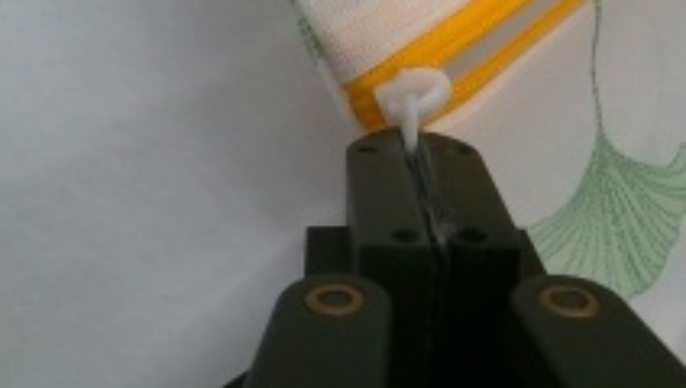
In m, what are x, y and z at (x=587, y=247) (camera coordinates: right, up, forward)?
(0.059, -0.013, 0.171)

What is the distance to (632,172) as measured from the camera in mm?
179

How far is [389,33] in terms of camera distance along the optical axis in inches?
5.55

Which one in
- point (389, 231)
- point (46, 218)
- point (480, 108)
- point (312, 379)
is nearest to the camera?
point (312, 379)

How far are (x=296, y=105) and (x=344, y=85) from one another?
0.041ft

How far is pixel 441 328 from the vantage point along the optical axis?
0.084 meters

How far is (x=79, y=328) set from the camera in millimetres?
122

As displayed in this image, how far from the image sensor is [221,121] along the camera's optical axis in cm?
13.8

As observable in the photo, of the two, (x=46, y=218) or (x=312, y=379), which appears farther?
(x=46, y=218)

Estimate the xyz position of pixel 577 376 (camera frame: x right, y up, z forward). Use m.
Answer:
(0.020, -0.016, 0.062)

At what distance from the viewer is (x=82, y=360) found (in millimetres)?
121

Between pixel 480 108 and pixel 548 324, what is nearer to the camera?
pixel 548 324

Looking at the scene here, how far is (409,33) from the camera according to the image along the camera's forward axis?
145mm

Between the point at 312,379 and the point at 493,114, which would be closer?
the point at 312,379

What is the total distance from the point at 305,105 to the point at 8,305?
0.065 metres

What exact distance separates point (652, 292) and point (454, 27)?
8.4 centimetres

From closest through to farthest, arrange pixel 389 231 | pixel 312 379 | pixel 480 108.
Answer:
pixel 312 379 → pixel 389 231 → pixel 480 108

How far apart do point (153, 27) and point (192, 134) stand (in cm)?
2.2

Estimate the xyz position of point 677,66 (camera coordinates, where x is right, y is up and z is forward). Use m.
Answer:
(0.091, 0.035, 0.191)

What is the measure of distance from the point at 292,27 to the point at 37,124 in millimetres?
52

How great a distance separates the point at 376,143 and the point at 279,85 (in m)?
0.031

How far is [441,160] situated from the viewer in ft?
0.336

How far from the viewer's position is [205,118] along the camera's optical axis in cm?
13.6
